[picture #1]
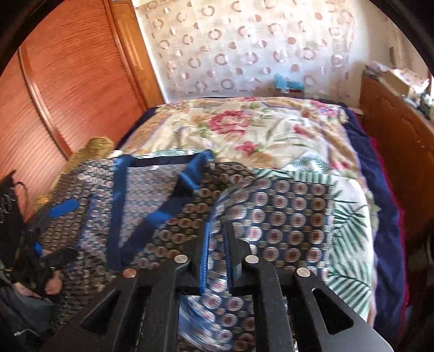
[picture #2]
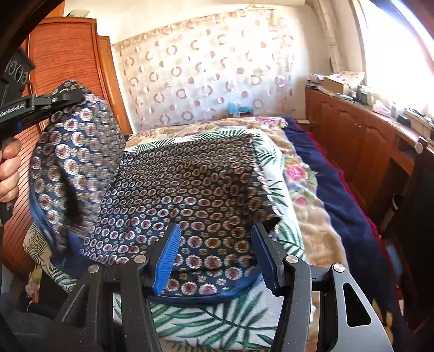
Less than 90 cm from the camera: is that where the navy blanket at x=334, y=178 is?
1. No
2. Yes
2.
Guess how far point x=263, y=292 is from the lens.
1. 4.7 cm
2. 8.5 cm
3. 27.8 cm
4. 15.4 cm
4.
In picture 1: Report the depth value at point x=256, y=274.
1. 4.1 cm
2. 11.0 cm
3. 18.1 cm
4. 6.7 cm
4.
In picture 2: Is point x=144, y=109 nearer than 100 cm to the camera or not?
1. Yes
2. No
2.
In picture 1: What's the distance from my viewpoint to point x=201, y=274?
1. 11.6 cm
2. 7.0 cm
2.
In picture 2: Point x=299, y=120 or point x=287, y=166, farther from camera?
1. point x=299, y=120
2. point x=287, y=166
1.
